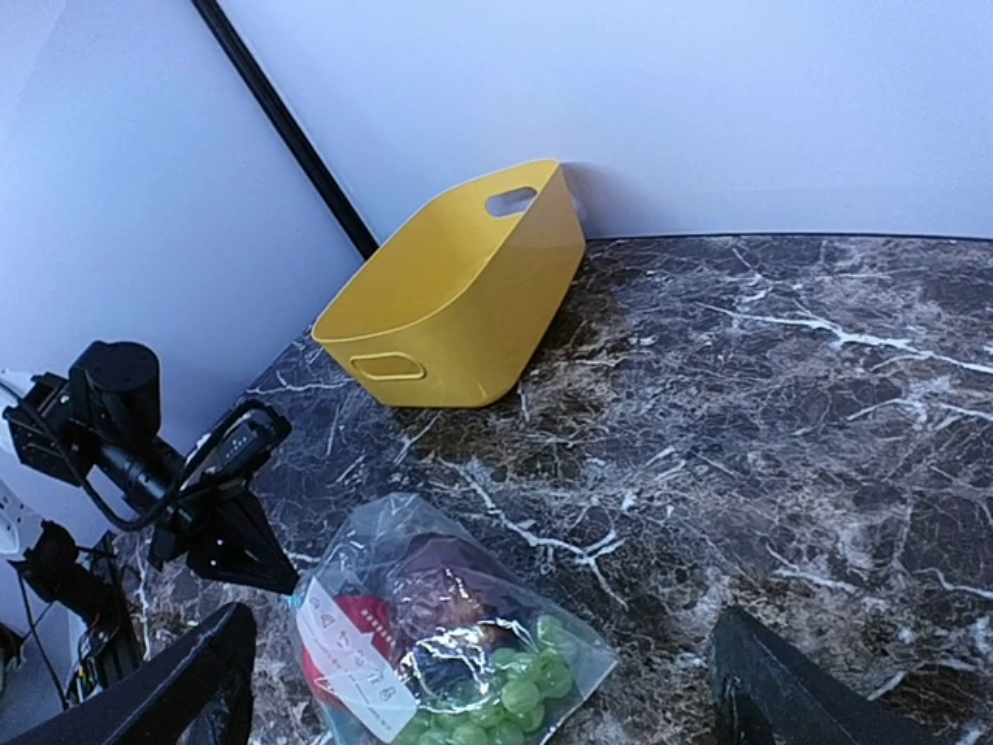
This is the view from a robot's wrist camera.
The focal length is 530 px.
**How far must the fingertips go to be at the yellow bin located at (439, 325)? Answer in metres. Tell me briefly.**
Distance from the fingertips to the yellow bin: 0.336 m.

